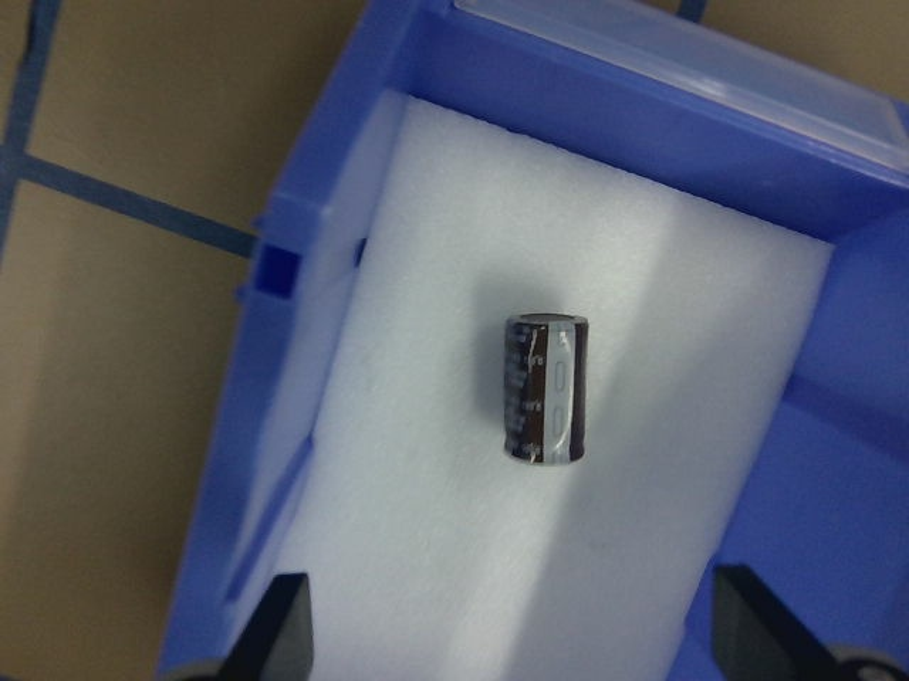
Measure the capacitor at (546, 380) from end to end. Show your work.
Actual size ≈ 5.9 cm
Edge pixels: (546, 314), (546, 463)
Size in the image = 463 - 314 = 149 px
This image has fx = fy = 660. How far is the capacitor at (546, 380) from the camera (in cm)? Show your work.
Depth = focal length × actual size / size in the image = 660 × 5.9 / 149 = 26.1 cm
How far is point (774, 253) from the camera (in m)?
0.27
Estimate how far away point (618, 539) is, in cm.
29.6
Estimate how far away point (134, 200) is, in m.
0.26
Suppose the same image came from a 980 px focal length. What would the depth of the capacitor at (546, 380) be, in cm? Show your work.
Depth = focal length × actual size / size in the image = 980 × 5.9 / 149 = 38.8 cm
